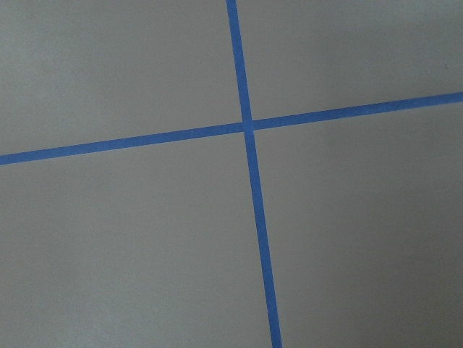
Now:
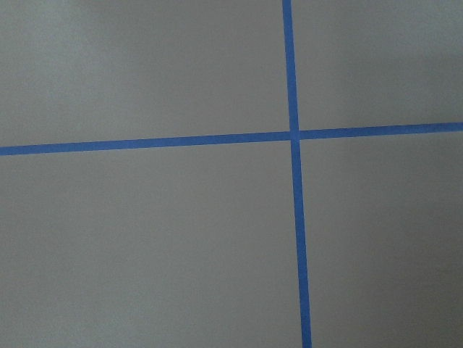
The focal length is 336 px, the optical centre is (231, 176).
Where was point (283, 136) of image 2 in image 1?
[236, 128]
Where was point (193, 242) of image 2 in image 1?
[149, 249]
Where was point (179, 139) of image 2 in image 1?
[124, 140]
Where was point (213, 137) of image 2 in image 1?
[160, 135]
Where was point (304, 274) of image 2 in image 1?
[268, 272]
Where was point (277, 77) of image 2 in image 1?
[224, 63]
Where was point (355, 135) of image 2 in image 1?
[312, 121]
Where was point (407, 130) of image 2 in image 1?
[367, 110]
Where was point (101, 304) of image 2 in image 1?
[59, 322]
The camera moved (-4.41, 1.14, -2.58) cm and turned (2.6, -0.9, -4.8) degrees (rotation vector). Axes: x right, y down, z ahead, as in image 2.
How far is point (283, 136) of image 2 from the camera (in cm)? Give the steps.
Match in image 1: (236, 128)
Lens distortion: small
Without the rotation = (236, 128) rotated by (-2.6, 0.9, 4.8) degrees = (245, 144)
Shift in x = 245 - 283 = -38 px
Pixels from centre = 245 - 231 = 14 px
Depth = (focal length * move right - pixels from centre * move ahead) / shift = (336 * (-4.41) - 14 * (-2.58)) / (-38) = (-1481.76 - (-36.12)) / (-38) = -1445.64 / (-38) = 38.0 cm
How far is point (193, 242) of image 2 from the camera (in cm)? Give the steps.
Match in image 1: (149, 249)
Lens distortion: small
Without the rotation = (149, 249) rotated by (-2.6, 0.9, 4.8) degrees = (147, 258)
Shift in x = 147 - 193 = -46 px
Pixels from centre = 147 - 231 = -84 px
Depth = (focal length * move right - pixels from centre * move ahead) / shift = (336 * (-4.41) - (-84) * (-2.58)) / (-46) = (-1481.76 - 216.72) / (-46) = -1698.48 / (-46) = 36.9 cm
